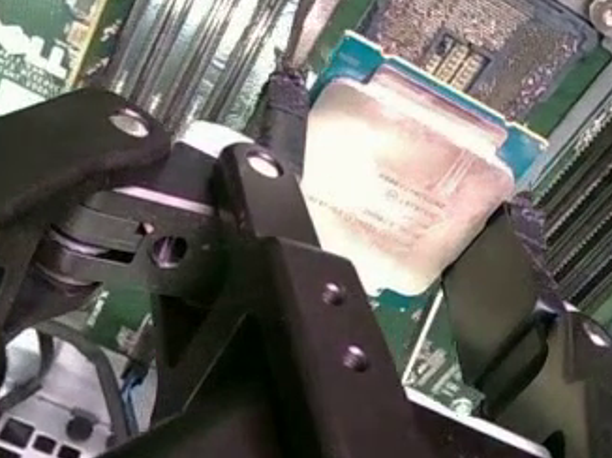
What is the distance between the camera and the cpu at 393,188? That's 5.7 in.
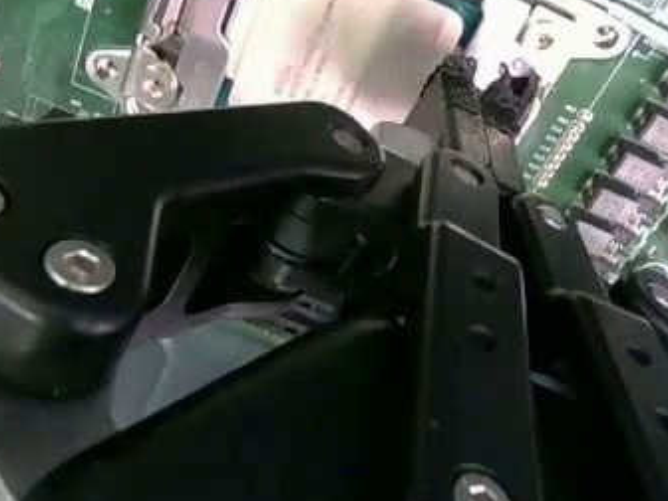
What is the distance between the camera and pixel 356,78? That's 6.4 in.
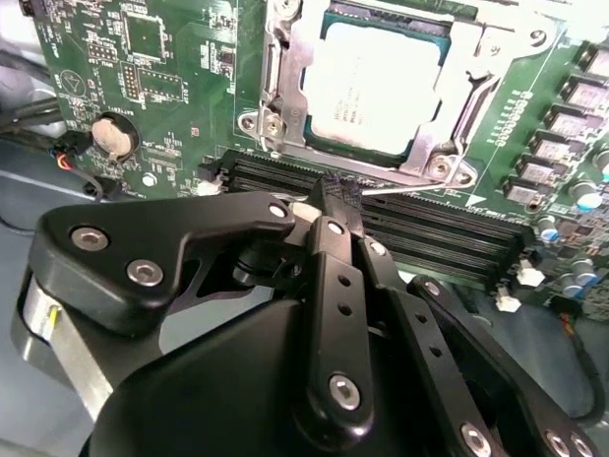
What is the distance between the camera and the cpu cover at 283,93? That's 5.9 in.
